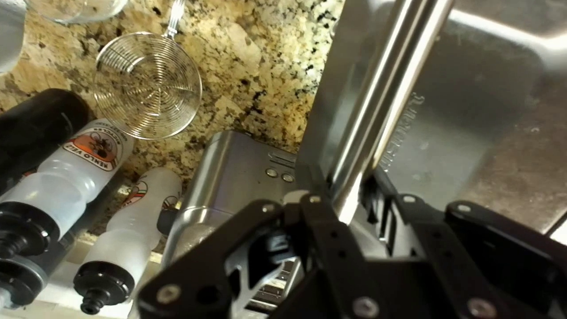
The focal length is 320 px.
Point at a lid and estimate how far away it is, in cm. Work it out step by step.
Location: (103, 282)
Edge pixels: (79, 293), (127, 272)
Apparent size = √((127 − 79)² + (293 − 272)²) = 52 px
Physical size ≈ 5.9 cm
Distance from the camera = focal length × physical size ÷ apparent size = 320 × 5.9 ÷ 52 = 36.3 cm
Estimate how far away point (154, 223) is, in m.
0.459
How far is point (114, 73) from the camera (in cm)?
46.4
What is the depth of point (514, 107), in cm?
18.1
